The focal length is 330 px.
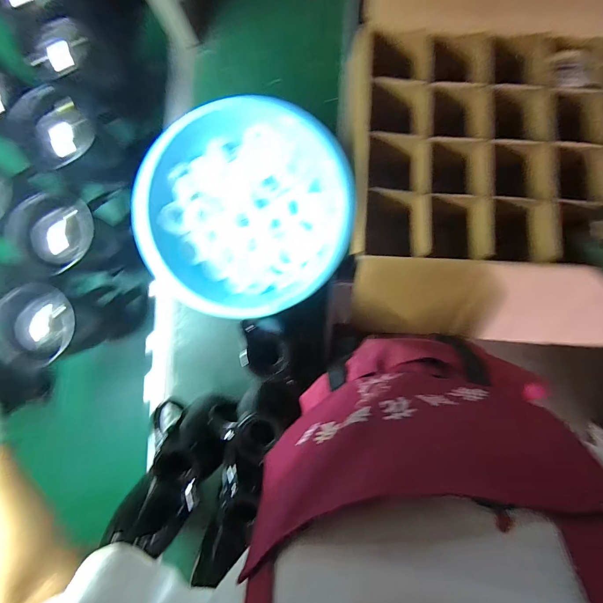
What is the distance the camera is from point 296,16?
775 millimetres

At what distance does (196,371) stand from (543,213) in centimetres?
73.5

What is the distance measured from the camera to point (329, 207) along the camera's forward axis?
0.642 meters

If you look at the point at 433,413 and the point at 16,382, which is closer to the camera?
the point at 433,413

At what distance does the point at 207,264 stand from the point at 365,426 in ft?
1.541

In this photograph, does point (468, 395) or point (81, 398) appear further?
point (81, 398)

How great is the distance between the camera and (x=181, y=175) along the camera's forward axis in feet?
1.968

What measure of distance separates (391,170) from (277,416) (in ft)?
1.969

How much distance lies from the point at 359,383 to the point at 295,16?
0.878 metres

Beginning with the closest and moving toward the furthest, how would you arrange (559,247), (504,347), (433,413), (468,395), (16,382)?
1. (433,413)
2. (468,395)
3. (559,247)
4. (16,382)
5. (504,347)

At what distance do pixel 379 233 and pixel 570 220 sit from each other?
1.276ft

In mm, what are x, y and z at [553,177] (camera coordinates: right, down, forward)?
(434, -214, 562)

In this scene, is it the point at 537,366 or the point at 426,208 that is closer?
the point at 426,208

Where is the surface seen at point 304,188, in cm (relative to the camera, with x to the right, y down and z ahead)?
(0.6, -22.2, 63.9)

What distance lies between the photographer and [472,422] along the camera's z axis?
9.87 inches

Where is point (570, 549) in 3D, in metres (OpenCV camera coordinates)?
(0.129, 0.119, 0.156)

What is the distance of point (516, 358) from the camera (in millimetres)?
1337

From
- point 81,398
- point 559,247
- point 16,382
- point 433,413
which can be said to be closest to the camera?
point 433,413

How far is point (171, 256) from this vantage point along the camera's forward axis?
605 millimetres

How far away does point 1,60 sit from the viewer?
0.517 meters

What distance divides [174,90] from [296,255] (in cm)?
44.0

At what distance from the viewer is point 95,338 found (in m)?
0.703

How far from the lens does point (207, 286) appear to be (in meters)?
0.639
